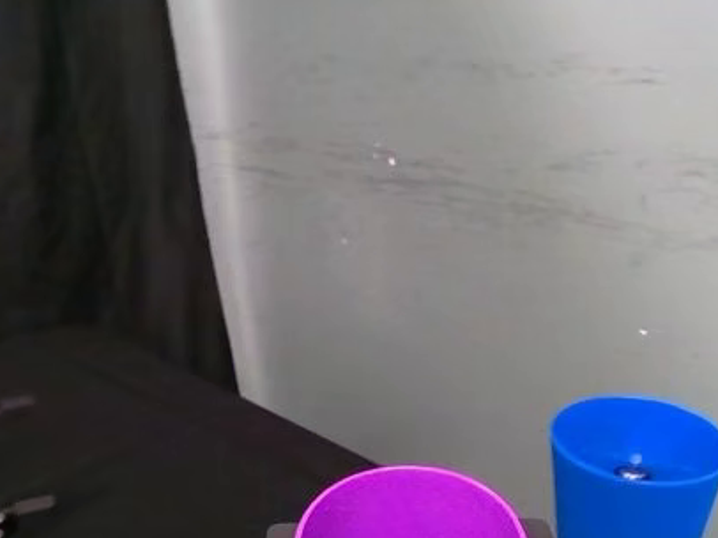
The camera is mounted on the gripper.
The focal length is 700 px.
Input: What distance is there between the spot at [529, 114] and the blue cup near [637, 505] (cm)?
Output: 54.5cm.
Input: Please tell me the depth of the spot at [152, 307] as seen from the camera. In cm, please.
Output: 102.0cm.
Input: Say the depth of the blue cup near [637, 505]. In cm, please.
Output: 22.1cm.
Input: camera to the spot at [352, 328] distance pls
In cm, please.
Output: 97.1cm.
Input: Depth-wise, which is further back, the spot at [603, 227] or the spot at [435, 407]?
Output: The spot at [435, 407].
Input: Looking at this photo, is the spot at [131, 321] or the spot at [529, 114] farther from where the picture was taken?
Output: The spot at [131, 321].
